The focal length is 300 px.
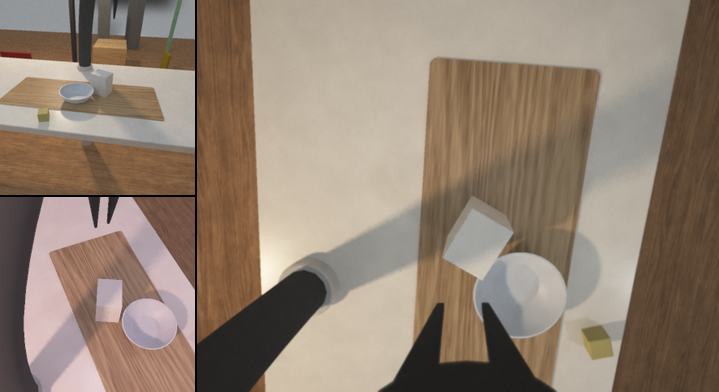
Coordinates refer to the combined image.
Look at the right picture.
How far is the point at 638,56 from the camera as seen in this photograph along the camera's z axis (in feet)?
1.327

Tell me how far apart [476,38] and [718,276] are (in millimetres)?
1234

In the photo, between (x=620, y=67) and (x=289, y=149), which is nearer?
(x=620, y=67)

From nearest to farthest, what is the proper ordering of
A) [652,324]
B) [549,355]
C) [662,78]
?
1. [662,78]
2. [549,355]
3. [652,324]

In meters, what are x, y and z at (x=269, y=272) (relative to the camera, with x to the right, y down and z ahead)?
(-0.307, 0.123, 0.486)

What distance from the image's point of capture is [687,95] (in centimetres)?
97.1

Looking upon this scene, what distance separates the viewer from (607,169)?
433 millimetres

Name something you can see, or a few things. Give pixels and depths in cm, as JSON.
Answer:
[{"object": "box", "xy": [477, 238], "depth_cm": 36.5}, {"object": "bowl", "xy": [523, 294], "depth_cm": 46.6}, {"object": "block", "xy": [597, 342], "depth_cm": 44.7}]

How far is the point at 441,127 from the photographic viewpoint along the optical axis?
43.0 centimetres

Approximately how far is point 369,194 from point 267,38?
10.21 inches

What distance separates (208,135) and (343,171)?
37.78 inches

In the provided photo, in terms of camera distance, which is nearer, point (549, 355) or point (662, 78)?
point (662, 78)

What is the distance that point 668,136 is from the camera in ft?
3.269

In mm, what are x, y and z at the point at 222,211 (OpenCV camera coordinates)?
(-880, 55, 1114)

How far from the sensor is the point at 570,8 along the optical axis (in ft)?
1.305

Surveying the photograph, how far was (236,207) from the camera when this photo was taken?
1109 millimetres

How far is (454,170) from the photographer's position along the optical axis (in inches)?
17.33

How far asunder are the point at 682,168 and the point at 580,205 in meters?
0.819
